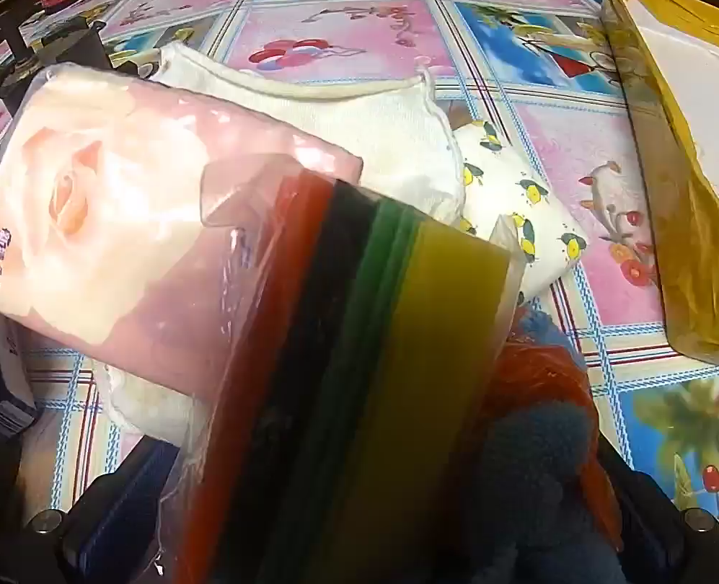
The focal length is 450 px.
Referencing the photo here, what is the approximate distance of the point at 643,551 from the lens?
0.200 ft

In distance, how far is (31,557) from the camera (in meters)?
0.053

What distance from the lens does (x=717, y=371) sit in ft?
0.455

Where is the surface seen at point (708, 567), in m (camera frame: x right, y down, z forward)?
(0.058, 0.045, 0.049)

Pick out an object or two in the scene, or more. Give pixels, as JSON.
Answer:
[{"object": "pink rose-printed tissue pack", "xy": [116, 218]}, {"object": "floral plastic tablecloth", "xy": [361, 23]}, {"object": "fuzzy blue-and-orange knit", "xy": [541, 484]}, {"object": "white towel", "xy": [368, 124]}]

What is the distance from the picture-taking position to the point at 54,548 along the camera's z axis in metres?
0.057

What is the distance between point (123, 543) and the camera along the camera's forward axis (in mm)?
71

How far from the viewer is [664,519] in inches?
2.56

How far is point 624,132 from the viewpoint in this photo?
223mm

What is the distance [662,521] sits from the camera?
64 millimetres

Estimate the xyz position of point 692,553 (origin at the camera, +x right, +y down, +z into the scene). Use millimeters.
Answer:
(57, 45, 54)
